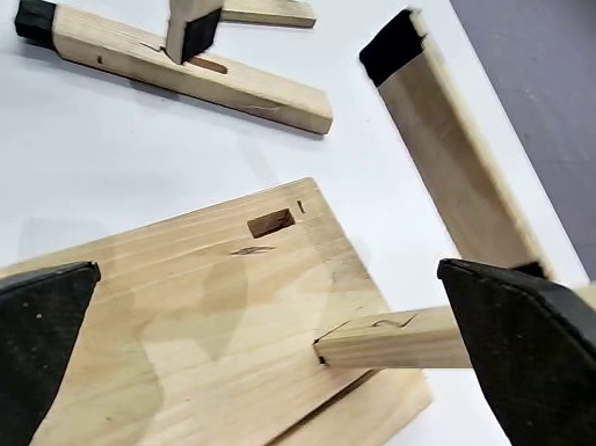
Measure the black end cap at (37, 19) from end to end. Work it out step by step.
Actual size ≈ 3.1 cm
Endpoints: (33, 41), (42, 0)
Size in the image = sqrt((42 - 33)^2 + (41 - 0)^2) = 42 px
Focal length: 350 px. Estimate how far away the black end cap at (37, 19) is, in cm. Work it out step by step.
Distance from the camera = focal length * actual size / size in the image = 350 * 3.1 / 42 = 25.8 cm
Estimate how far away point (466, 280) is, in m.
0.084
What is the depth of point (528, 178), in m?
0.418
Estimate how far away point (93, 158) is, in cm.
25.1
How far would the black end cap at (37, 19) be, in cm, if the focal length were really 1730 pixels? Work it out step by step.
Distance from the camera = focal length * actual size / size in the image = 1730 * 3.1 / 42 = 127.7 cm
